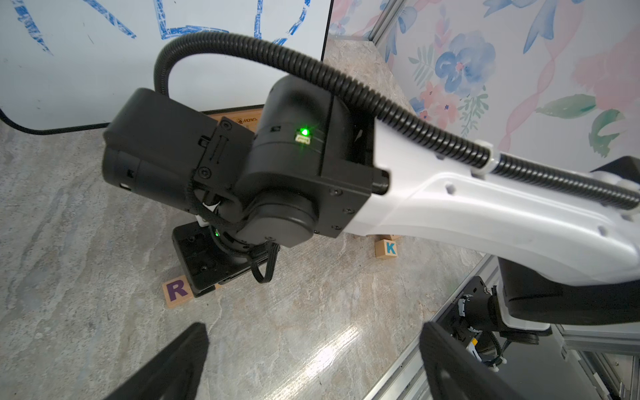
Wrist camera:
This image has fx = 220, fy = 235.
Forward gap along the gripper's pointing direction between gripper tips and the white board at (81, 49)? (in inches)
8.5in
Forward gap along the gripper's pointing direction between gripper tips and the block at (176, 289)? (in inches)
5.5in
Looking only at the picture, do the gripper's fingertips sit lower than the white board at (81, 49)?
Yes
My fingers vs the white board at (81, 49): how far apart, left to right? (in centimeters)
24.4cm to the left
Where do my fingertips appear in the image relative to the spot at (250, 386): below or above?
Above
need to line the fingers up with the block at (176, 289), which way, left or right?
Left
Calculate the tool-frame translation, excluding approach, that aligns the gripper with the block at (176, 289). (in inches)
6.7in to the left, 4.9in down
